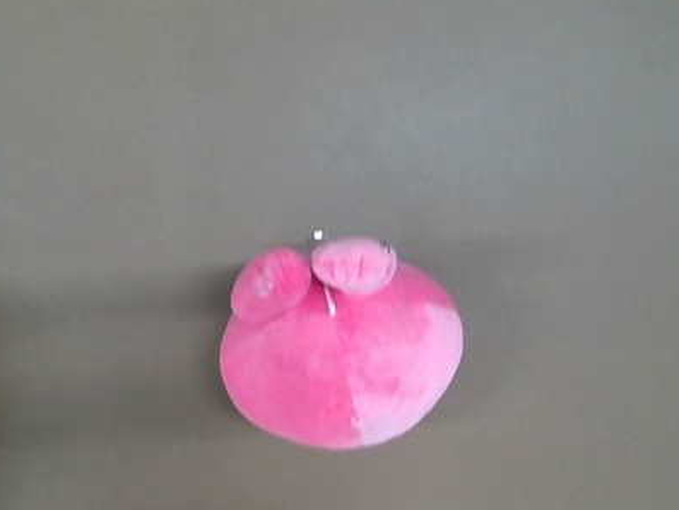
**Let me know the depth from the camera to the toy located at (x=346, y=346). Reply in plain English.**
I'd say 17.6 in.

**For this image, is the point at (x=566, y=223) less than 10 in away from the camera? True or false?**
False.

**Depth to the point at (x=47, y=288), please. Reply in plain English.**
I'd say 23.0 in.

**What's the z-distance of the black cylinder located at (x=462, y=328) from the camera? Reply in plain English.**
This photo doesn't show any black cylinder.

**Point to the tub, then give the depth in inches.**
I don't see any tub in this image.

